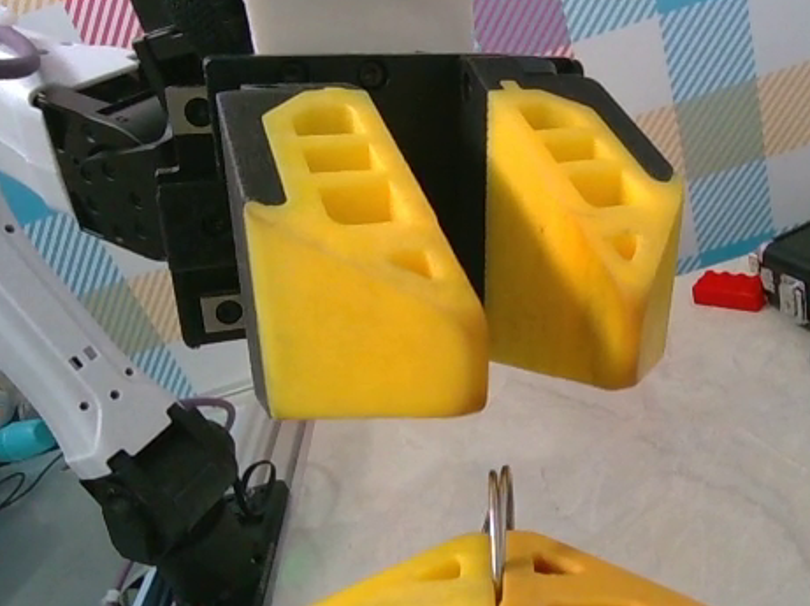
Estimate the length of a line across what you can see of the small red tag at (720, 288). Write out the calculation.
Physical size ≈ 6.6 cm
Edge pixels: (693, 285), (764, 295)
Size in the image = √((764 − 693)² + (295 − 285)²) = 72 px
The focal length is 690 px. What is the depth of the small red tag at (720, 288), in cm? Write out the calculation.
Distance from the camera = focal length × physical size ÷ size in the image = 690 × 6.6 ÷ 72 = 63.2 cm
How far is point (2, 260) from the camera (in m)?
0.396
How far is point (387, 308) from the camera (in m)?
0.087
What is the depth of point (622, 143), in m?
0.125
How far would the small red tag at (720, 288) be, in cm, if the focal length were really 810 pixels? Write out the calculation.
Distance from the camera = focal length × physical size ÷ size in the image = 810 × 6.6 ÷ 72 = 74.2 cm
